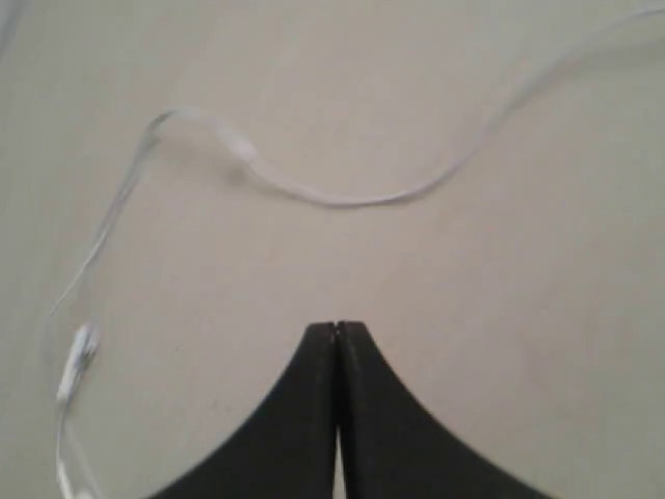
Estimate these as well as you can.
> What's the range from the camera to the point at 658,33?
20.4 centimeters
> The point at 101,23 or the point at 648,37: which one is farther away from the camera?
the point at 101,23
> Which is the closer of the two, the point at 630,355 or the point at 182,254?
the point at 630,355
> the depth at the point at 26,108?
32.8 centimeters
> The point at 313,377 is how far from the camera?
9.0 centimeters
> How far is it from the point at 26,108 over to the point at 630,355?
36.0 centimeters
